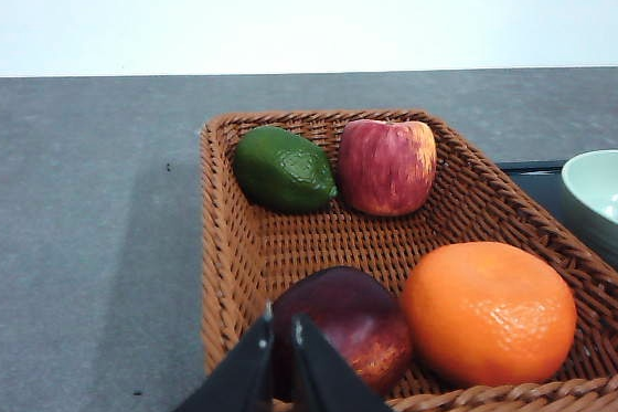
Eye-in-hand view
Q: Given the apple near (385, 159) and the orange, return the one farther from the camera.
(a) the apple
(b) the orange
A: (a)
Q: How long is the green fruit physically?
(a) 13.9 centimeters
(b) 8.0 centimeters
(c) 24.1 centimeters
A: (b)
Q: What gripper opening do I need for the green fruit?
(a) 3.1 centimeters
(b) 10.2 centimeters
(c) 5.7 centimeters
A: (c)
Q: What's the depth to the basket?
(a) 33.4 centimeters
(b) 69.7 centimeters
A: (a)
